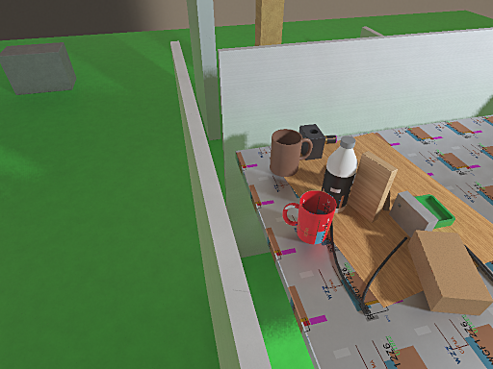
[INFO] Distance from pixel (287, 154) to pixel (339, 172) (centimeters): 16.9 centimeters
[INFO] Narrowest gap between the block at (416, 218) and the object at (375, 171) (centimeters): 3.6 centimeters
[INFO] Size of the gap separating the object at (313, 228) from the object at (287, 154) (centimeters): 16.3 centimeters
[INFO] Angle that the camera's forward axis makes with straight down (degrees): 49 deg
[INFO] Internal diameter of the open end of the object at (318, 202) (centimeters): 7.1 centimeters
